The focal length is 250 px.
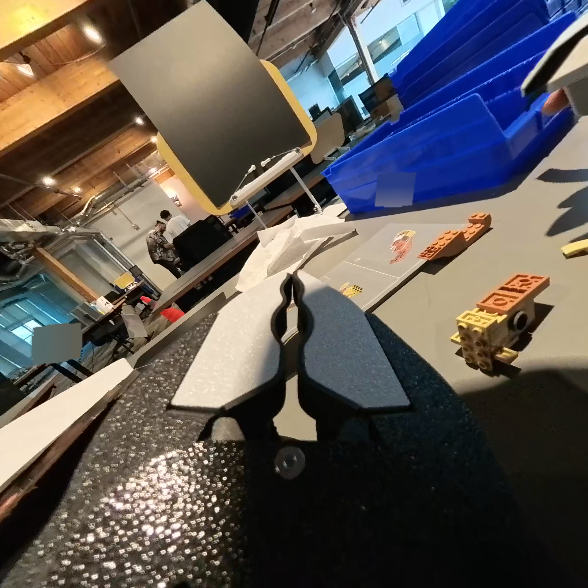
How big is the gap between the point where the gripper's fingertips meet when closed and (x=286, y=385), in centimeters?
12.8

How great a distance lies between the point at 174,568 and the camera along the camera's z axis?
0.037m

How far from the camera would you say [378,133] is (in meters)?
0.524

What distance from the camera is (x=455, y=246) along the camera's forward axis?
230 millimetres

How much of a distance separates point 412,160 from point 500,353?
0.291 m

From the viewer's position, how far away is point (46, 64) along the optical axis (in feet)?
10.013

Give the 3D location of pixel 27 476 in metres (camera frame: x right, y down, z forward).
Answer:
(-0.216, 0.148, 0.200)

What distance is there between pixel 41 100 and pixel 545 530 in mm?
5261

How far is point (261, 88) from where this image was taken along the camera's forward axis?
58.3 cm

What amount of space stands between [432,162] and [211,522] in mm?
394

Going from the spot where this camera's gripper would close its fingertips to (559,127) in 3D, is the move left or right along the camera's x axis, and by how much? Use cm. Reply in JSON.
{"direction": "right", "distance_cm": 32.6}

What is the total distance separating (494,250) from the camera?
213 mm

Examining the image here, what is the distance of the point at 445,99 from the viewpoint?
0.429 meters

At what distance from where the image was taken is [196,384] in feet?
0.223

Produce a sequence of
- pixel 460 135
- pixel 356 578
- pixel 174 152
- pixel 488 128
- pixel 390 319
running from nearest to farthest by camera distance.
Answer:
pixel 356 578
pixel 390 319
pixel 488 128
pixel 460 135
pixel 174 152

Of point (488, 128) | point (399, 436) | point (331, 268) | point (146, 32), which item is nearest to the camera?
point (399, 436)

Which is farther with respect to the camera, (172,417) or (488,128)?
(488,128)

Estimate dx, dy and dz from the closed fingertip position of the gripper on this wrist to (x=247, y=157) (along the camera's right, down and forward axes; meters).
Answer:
(-0.111, -0.317, 0.451)

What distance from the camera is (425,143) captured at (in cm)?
30.3

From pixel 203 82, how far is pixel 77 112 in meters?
5.013

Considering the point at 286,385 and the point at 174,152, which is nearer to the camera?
the point at 286,385

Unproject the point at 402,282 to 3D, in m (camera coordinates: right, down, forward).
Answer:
(0.107, -0.011, 0.245)

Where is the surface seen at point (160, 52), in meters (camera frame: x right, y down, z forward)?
(-0.319, -0.577, 0.589)

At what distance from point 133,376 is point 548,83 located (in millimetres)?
388

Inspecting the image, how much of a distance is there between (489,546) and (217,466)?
4.7cm

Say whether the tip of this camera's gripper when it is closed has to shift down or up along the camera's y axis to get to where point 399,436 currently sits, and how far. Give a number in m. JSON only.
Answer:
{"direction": "down", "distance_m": 0.044}

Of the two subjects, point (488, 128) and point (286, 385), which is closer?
point (286, 385)
